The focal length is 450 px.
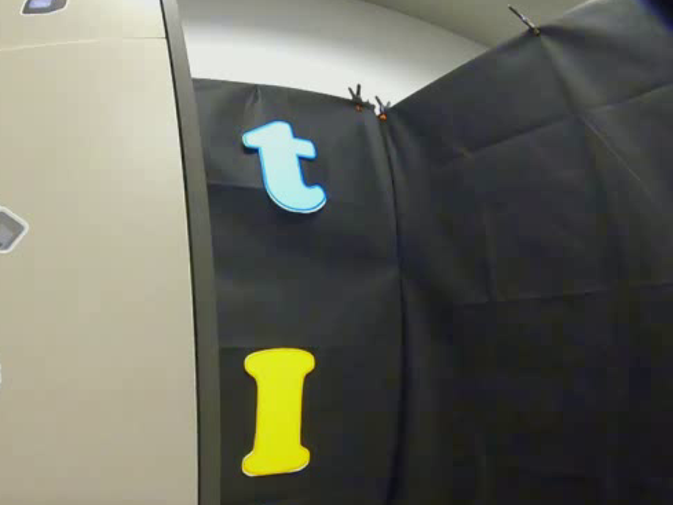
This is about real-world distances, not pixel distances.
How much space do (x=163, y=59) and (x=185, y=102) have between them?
0.06m

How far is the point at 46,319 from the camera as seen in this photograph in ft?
0.78

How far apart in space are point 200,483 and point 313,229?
0.83m

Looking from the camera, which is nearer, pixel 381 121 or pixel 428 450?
pixel 428 450

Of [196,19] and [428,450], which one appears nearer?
[428,450]

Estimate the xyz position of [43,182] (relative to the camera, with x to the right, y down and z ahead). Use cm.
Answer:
(-20.2, -6.6, 26.2)

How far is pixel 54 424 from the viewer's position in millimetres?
221

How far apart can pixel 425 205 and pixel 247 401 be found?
0.68 metres

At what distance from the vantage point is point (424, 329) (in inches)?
40.64

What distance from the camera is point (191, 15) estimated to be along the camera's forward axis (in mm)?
1636

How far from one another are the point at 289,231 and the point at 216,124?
361 mm

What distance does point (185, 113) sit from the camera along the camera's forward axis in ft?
1.09

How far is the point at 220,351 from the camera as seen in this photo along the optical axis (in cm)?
86.8

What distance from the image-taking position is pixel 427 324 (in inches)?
40.62

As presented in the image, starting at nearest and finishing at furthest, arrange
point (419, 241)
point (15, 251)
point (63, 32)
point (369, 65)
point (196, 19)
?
point (15, 251) → point (63, 32) → point (419, 241) → point (196, 19) → point (369, 65)

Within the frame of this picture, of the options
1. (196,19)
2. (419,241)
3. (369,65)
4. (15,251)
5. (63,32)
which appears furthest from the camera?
(369,65)

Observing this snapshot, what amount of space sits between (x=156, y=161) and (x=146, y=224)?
2.35 inches

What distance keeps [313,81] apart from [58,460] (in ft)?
4.48

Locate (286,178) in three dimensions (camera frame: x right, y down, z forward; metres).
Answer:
(-0.110, -0.201, 1.060)

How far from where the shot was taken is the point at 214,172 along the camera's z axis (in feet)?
3.24

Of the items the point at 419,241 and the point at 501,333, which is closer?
the point at 501,333

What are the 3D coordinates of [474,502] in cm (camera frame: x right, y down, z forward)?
(36.5, 54.4, 78.6)

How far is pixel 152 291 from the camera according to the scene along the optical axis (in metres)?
0.28
